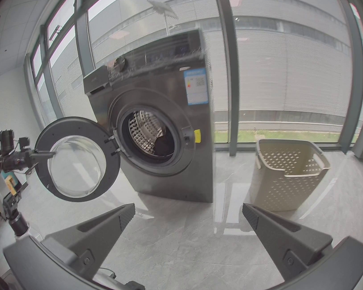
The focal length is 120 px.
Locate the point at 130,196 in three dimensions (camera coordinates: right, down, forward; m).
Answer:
(-0.404, 0.404, 0.830)

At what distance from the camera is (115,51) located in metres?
0.888

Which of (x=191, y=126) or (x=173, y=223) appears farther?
(x=173, y=223)

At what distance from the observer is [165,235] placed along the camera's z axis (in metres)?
0.549

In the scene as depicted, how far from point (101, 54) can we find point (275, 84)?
175.7 centimetres

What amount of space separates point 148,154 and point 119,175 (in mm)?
651

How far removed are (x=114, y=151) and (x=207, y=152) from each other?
469 millimetres

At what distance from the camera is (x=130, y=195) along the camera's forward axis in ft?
2.750

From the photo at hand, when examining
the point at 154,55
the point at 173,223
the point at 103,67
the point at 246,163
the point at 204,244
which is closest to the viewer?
the point at 154,55

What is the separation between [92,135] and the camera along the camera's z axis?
476mm

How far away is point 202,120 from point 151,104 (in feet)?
0.665

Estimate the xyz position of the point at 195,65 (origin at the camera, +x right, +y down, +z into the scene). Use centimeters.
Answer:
(4.0, -24.1, 30.8)

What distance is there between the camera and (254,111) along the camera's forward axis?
2.809 ft

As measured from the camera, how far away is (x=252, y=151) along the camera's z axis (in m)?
1.029

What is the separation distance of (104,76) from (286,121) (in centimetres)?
135.3

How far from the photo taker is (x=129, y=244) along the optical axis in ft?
1.662

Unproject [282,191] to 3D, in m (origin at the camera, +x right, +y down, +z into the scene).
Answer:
(0.485, 0.224, 0.420)

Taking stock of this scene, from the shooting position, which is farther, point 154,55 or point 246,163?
point 246,163

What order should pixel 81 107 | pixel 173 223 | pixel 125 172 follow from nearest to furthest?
pixel 173 223 → pixel 125 172 → pixel 81 107

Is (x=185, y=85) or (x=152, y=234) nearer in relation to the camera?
(x=185, y=85)

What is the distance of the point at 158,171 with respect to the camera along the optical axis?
2.069 feet

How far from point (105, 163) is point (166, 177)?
1.107 ft

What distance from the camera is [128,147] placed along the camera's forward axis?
59.4 centimetres
